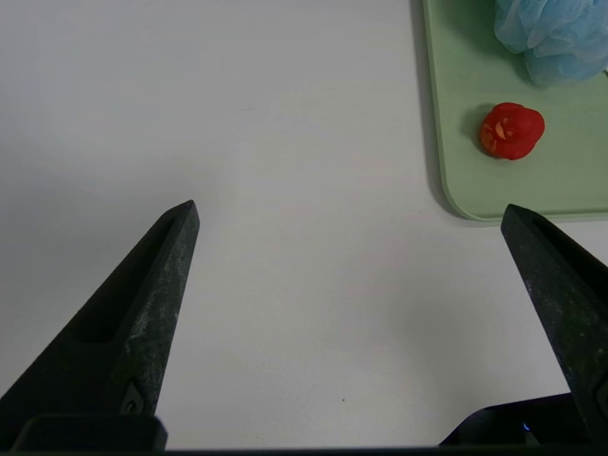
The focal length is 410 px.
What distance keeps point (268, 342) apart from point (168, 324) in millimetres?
193

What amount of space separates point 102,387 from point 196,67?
0.276m

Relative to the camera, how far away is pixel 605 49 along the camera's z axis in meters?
0.289

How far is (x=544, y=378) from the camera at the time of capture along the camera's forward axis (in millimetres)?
316

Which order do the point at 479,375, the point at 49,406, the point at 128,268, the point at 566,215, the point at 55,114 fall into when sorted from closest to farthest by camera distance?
the point at 49,406 < the point at 128,268 < the point at 55,114 < the point at 479,375 < the point at 566,215

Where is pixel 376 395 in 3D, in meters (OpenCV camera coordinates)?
(0.053, 0.121, 0.291)

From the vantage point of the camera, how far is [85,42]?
0.288 m

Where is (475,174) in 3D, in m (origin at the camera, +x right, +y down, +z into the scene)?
(0.139, -0.043, 0.326)

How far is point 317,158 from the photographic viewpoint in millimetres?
306

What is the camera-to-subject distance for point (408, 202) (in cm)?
31.4

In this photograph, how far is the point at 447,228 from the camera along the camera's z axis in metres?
0.317

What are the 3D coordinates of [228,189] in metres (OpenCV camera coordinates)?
(-0.053, -0.028, 0.292)

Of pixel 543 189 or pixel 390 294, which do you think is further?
pixel 543 189

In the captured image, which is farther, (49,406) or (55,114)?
(55,114)

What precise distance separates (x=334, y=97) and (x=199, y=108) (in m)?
0.101

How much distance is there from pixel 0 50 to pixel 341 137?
0.238m

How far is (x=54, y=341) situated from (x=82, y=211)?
224mm

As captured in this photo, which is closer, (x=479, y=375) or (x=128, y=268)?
(x=128, y=268)

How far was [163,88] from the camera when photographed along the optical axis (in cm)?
29.3

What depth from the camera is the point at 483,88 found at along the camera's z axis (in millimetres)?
338

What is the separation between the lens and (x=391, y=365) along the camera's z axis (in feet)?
0.971

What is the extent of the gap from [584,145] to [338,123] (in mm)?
224

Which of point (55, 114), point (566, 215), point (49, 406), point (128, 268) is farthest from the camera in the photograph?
point (566, 215)
